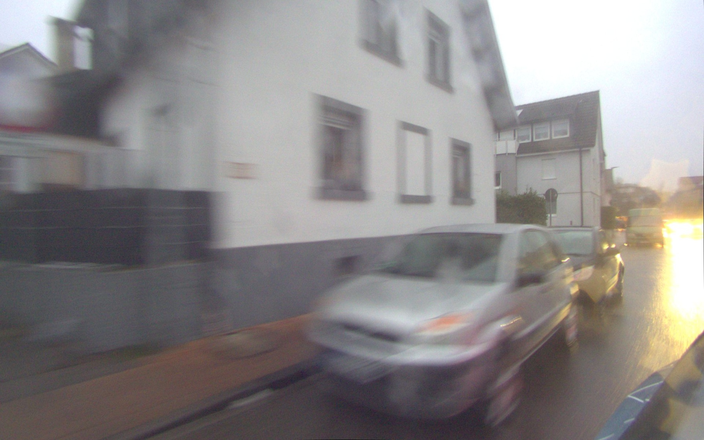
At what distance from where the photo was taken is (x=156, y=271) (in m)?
3.94

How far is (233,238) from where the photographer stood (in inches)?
189

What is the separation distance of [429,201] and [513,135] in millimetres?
22609

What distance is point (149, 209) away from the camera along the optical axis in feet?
13.1

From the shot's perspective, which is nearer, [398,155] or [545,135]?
[398,155]

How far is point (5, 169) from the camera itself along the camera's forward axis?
290 inches

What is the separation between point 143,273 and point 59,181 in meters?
6.10

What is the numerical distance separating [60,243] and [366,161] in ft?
15.4

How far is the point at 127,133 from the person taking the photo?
24.6ft

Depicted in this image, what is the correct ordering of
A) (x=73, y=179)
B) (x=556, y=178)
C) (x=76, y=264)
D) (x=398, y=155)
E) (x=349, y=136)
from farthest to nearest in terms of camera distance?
(x=556, y=178) > (x=73, y=179) > (x=398, y=155) > (x=349, y=136) > (x=76, y=264)

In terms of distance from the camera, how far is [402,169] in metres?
7.66

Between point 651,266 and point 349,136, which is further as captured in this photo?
point 651,266

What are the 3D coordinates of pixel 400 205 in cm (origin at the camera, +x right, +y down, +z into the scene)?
(111, -20, 764)

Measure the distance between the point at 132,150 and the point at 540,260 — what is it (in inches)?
291

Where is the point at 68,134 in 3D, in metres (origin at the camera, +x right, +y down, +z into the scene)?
(-6.25, -1.76, 8.15)

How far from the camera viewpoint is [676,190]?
235ft

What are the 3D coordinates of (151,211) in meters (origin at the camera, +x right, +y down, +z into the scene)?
(-2.16, -0.04, 4.01)

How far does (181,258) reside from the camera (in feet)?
14.0

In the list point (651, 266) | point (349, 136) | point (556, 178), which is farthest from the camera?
point (556, 178)

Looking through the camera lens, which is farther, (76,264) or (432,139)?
(432,139)

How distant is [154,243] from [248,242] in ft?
4.05

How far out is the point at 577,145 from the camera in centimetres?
2433

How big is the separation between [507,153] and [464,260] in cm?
2454
